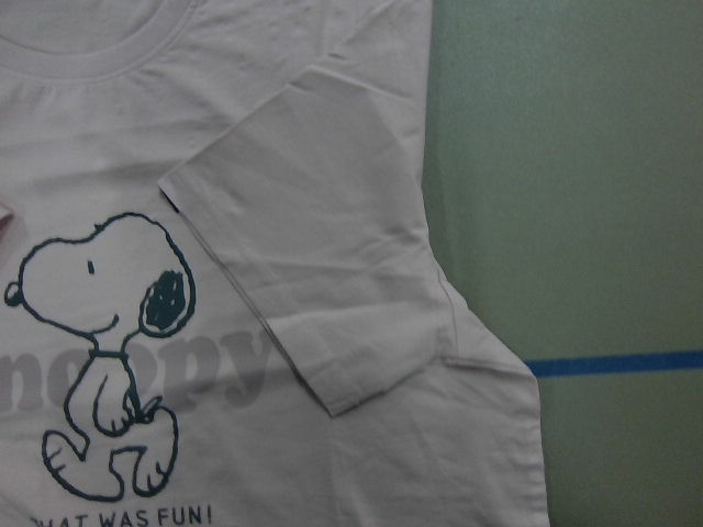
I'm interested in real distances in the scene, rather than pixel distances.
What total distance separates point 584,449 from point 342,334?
5.68 inches

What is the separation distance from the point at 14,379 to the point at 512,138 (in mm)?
325

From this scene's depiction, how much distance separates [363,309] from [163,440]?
0.454ft

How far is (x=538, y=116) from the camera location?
285 millimetres

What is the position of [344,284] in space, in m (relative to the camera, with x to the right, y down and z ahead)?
(-0.005, 0.013, 0.288)

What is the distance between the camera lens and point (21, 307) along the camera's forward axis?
1.006 feet

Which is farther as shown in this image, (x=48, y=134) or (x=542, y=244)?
(x=48, y=134)

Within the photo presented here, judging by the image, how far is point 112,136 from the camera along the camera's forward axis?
30.8 centimetres

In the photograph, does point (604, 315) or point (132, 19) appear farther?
point (132, 19)

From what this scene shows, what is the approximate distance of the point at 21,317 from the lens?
1.004 ft

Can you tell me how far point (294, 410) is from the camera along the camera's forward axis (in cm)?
28.6

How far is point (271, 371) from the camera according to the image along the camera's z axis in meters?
0.29

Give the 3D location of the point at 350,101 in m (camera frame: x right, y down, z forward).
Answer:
(-0.001, -0.093, 0.295)

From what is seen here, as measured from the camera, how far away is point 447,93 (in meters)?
0.29

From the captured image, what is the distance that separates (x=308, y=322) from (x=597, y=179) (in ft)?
0.59

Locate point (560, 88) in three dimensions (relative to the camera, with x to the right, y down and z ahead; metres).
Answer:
(0.117, -0.098, 0.285)

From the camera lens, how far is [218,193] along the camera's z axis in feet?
0.98

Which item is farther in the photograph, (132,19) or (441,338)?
(132,19)

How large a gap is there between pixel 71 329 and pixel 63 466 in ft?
0.26

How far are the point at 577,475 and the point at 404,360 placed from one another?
0.361ft

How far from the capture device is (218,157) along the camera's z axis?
300 mm
